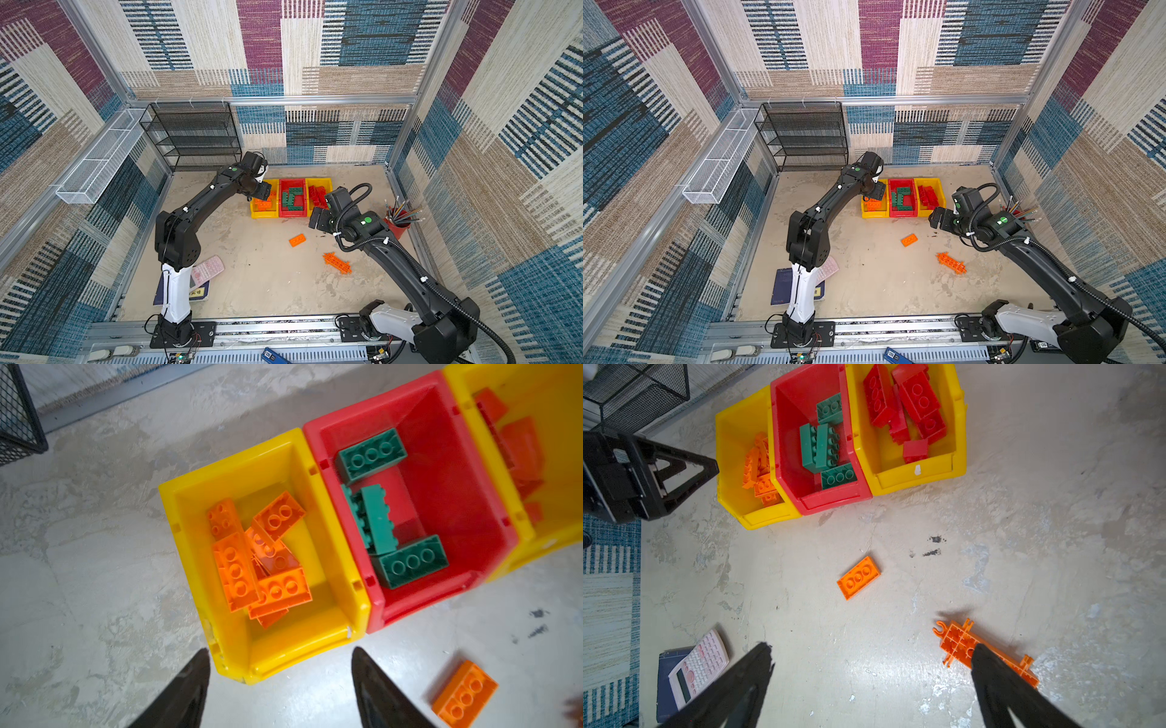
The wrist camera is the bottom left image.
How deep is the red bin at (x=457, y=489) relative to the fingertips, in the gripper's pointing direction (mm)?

Estimated 110 millimeters.

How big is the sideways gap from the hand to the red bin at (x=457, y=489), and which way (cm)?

About 15.3 centimeters right.

